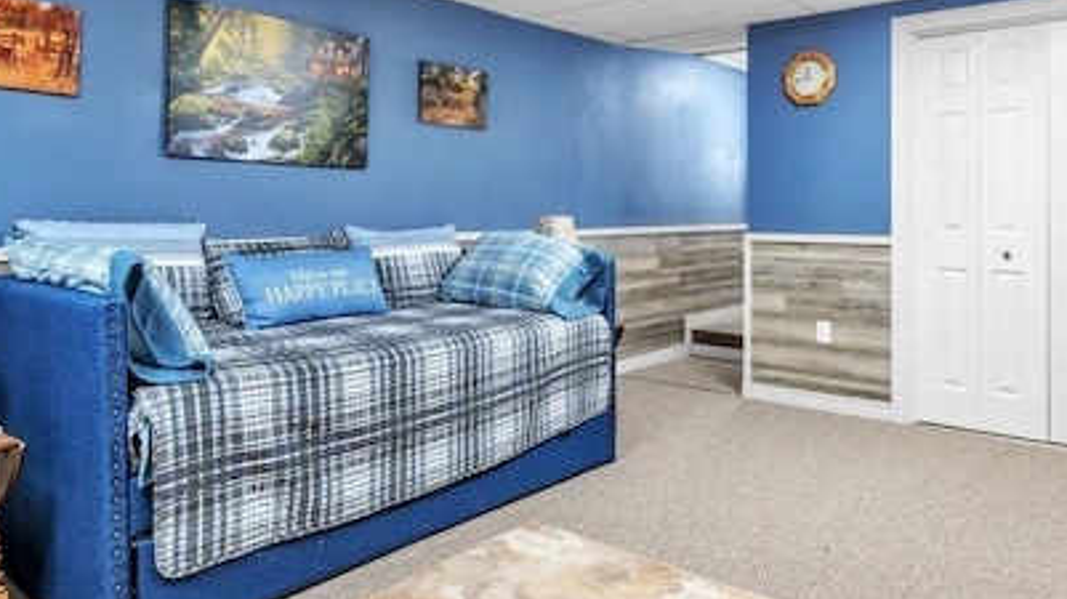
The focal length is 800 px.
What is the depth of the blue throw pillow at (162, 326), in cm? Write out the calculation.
Edge pixels: (145, 258), (163, 384)
True size ≈ 34.4 cm
Apparent size = √((163 - 145)² + (384 - 258)²) = 127 px
Depth = focal length · true size / apparent size = 800 · 34.4 / 127 = 216.7 cm
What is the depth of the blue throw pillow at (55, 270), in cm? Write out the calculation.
Edge pixels: (5, 257), (114, 271)
True size ≈ 31.8 cm
Apparent size = √((114 - 5)² + (271 - 257)²) = 110 px
Depth = focal length · true size / apparent size = 800 · 31.8 / 110 = 231.3 cm
